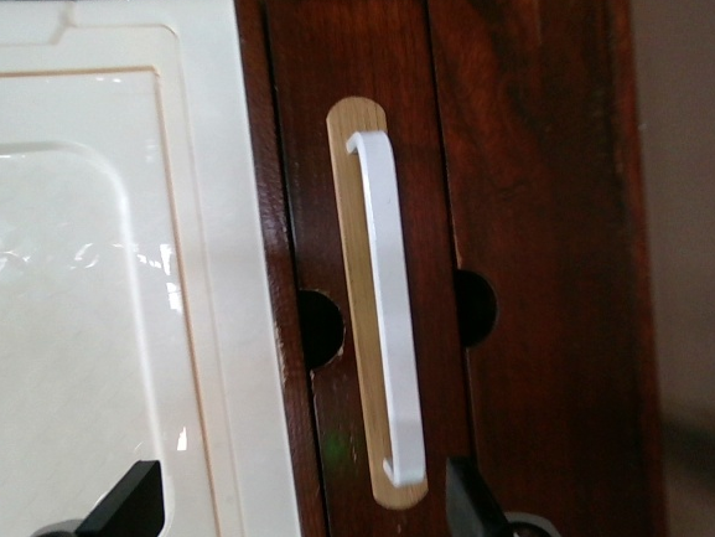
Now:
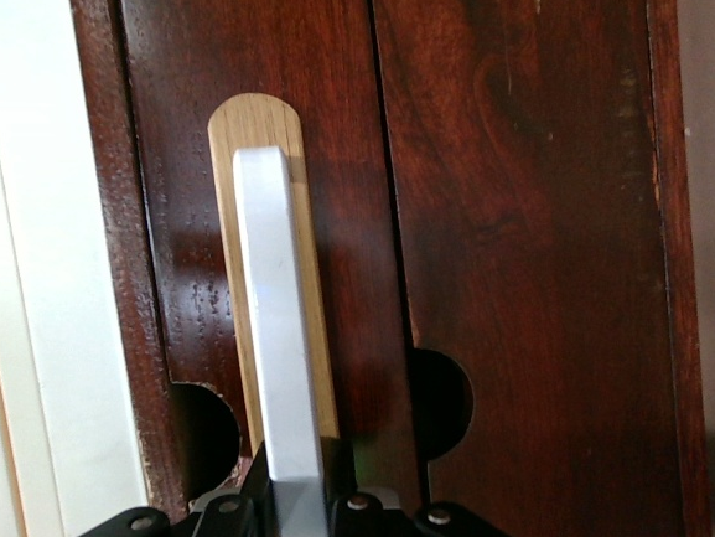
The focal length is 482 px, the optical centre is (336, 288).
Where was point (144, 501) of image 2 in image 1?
[277, 372]
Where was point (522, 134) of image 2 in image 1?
[530, 127]
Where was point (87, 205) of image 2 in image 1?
[246, 169]
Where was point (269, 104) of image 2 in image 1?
[366, 104]
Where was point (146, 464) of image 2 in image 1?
[280, 345]
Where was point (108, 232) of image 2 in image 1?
[259, 187]
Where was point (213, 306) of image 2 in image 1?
[328, 239]
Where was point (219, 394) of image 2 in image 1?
[331, 298]
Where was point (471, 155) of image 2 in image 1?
[497, 140]
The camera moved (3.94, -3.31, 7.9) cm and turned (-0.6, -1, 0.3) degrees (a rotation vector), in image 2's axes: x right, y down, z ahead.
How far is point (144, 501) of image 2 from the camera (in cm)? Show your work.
Same point in image 1: (277, 372)
Lens distortion: small
Corrected for the turn = (277, 372) rotated by (0.6, 1, -0.3) degrees = (286, 367)
Disparity in x = 286 - 144 = 142 px
Pixels from centre = 286 - 336 = -50 px
Depth = (focal length × move right - pixels from centre × move ahead) / disparity = (482 × 3.94 - (-50) × 7.9) / 142 = (1899.08 - (-395)) / 142 = 2294.08 / 142 = 16.2 cm
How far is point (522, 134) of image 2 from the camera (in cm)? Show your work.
Same point in image 1: (530, 127)
Lens distortion: small
Corrected for the turn = (530, 127) rotated by (0.6, 1, -0.3) degrees = (540, 119)
Disparity in x = 540 - 522 = 18 px
Pixels from centre = 540 - 336 = 204 px
Depth = (focal length × move right - pixels from centre × move ahead) / disparity = (482 × 3.94 - 204 × 7.9) / 18 = (1899.08 - 1611.6) / 18 = 287.48 / 18 = 16.0 cm
